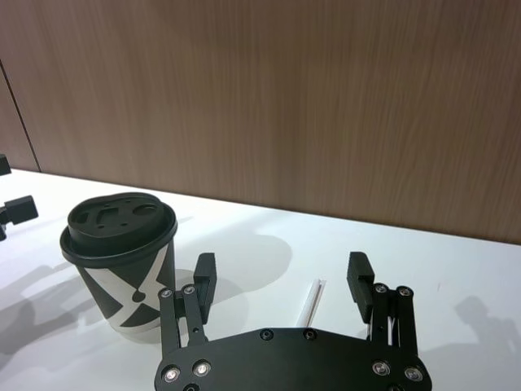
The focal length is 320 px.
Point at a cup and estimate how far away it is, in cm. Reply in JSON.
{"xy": [122, 260], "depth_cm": 23.2}
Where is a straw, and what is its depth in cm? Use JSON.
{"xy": [313, 297], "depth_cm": 31.6}
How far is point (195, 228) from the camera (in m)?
0.433
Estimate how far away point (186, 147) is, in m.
0.476
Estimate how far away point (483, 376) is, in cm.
24.1
